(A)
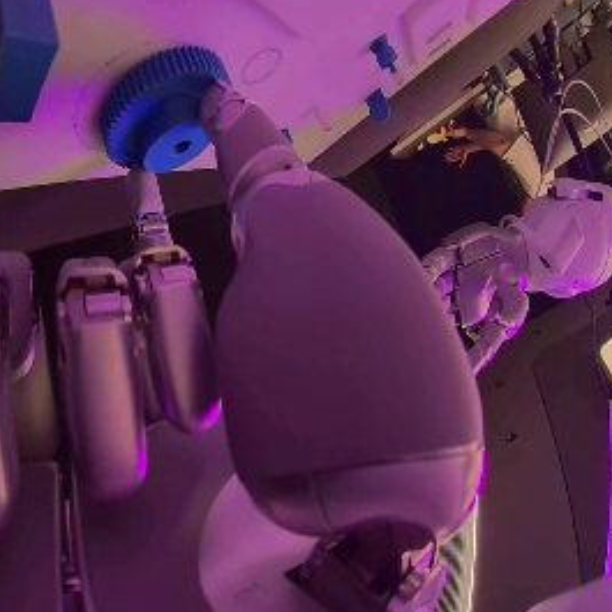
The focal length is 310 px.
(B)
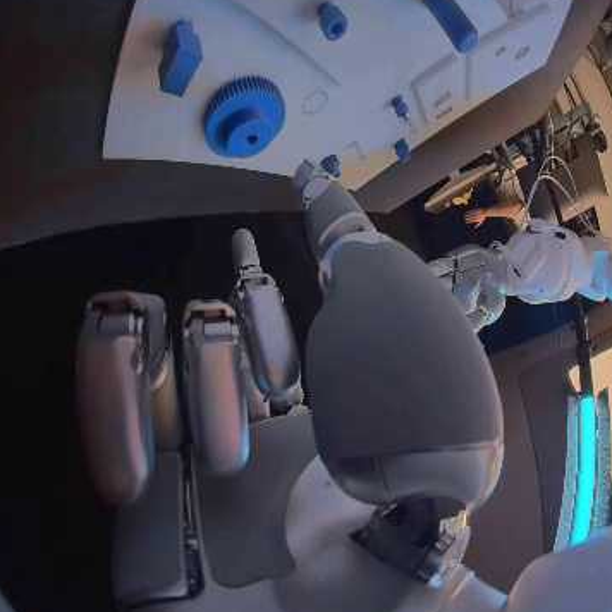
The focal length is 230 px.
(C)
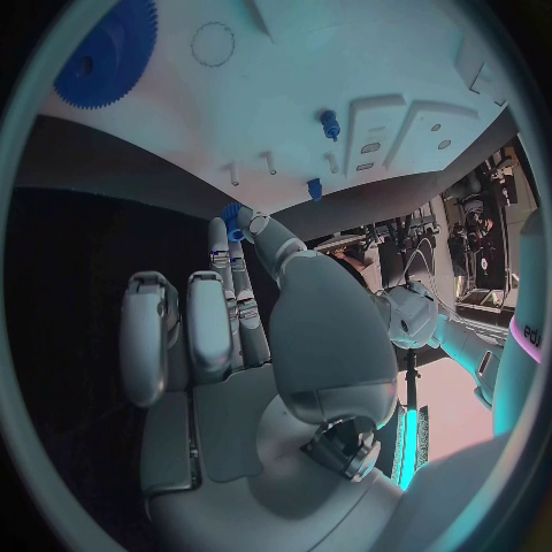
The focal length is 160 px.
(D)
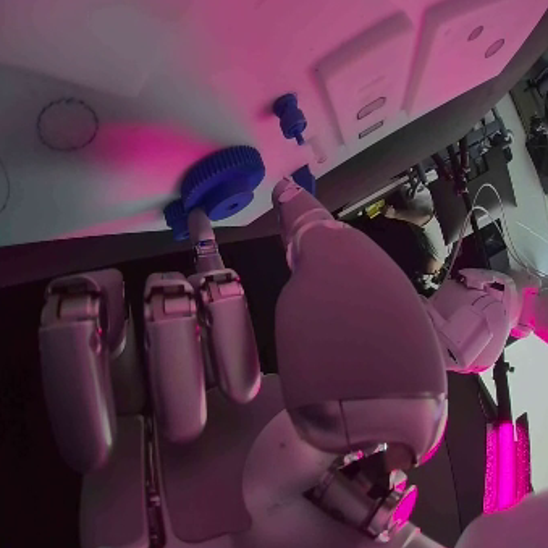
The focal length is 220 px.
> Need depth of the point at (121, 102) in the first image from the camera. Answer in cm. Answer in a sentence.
Looking through the camera, the point at (121, 102) in the first image is about 8.8 cm away.
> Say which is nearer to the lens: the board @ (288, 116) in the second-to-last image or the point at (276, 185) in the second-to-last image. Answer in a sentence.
In the comparison between the board @ (288, 116) in the second-to-last image and the point at (276, 185) in the second-to-last image, the closer to the camera is the board @ (288, 116) in the second-to-last image.
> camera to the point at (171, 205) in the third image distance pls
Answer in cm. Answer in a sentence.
Relative to the camera, the point at (171, 205) in the third image sits at a depth of 18.7 cm.
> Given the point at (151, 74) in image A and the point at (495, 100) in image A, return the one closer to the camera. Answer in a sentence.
Measured from the camera, the closer of the point at (151, 74) in image A and the point at (495, 100) in image A is the point at (151, 74) in image A.
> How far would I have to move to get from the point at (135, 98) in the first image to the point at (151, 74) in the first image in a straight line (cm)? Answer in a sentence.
The actual distance between the point at (135, 98) in the first image and the point at (151, 74) in the first image is close to 0.9 cm.
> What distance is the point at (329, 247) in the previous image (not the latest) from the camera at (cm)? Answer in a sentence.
Along the camera's viewing axis, the point at (329, 247) in the previous image (not the latest) is 166.2 cm out.
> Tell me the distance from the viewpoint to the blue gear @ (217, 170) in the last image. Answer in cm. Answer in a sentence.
The distance between the lens and the blue gear @ (217, 170) in the last image is 11.8 cm.
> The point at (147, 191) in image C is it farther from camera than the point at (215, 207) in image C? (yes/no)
No
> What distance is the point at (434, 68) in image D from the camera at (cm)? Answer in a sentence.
Measured from the camera, the point at (434, 68) in image D is 9.7 cm away.
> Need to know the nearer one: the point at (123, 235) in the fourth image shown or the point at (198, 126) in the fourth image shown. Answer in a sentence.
In the depth comparison of the point at (123, 235) in the fourth image shown and the point at (198, 126) in the fourth image shown, the closer one is the point at (198, 126) in the fourth image shown.
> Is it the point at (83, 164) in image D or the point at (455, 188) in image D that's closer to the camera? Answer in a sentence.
Out of the point at (83, 164) in image D and the point at (455, 188) in image D, closest to the camera is the point at (83, 164) in image D.
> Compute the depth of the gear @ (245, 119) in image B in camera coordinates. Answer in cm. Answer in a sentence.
The distance from the camera to the gear @ (245, 119) in image B is 12.6 cm.
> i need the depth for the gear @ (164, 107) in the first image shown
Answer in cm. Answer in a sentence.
The z-distance from the camera to the gear @ (164, 107) in the first image shown is 10.0 cm.
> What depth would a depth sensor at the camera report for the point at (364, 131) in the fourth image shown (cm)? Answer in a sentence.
The range from the camera to the point at (364, 131) in the fourth image shown is 16.0 cm.
